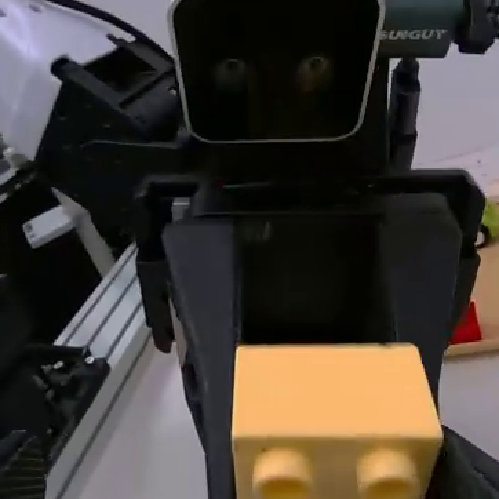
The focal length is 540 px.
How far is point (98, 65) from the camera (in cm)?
24.0
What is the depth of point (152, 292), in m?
0.181
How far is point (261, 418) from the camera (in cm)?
8.6
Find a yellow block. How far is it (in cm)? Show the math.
Pixel: (337, 390)
Endpoints: (233, 450), (439, 450)
Size in pixels = 439 - 233 = 206 px
Physical size: about 3.2 cm
Distance = focal length * physical size / size in pixels = 540 * 3.2 / 206 = 8.4 cm
